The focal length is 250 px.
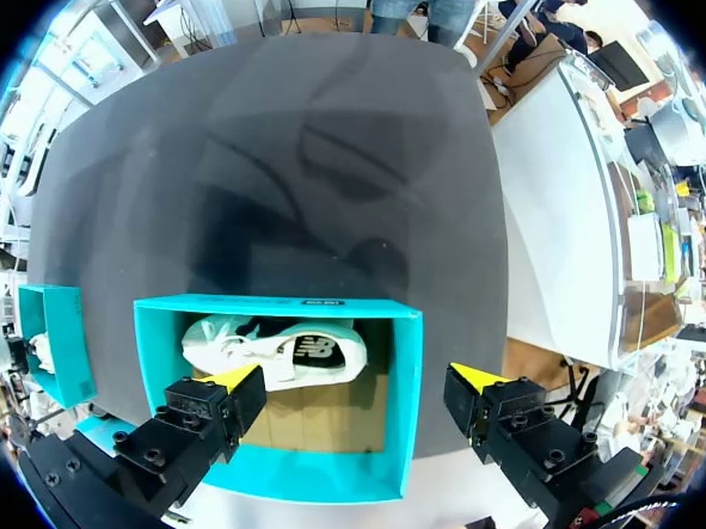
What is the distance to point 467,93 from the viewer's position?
442 mm

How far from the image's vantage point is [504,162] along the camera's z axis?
1.009 metres

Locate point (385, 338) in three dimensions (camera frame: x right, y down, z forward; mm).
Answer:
(52, 119, 393)

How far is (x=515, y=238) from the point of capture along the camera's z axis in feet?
3.221

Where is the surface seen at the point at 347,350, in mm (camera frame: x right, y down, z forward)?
(-7, 105, 297)

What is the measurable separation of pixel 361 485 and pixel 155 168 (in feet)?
2.336

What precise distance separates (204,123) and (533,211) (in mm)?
1156

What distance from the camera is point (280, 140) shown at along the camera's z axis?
1.339 feet

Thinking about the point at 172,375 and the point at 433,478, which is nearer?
the point at 172,375

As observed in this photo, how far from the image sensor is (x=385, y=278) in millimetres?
405

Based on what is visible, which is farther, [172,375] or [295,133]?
[295,133]

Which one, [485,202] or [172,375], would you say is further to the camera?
[485,202]

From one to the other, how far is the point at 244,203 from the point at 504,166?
1.177 m

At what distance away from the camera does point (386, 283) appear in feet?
1.327

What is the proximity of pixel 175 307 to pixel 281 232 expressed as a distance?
0.209 m

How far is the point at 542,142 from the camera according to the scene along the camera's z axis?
0.725 meters

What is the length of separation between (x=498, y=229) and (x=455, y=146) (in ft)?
0.602

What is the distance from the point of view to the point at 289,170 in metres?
0.406

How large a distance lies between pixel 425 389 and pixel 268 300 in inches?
12.19

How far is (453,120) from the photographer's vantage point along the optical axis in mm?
433

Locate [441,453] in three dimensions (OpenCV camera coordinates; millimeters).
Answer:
(183, 391, 393)
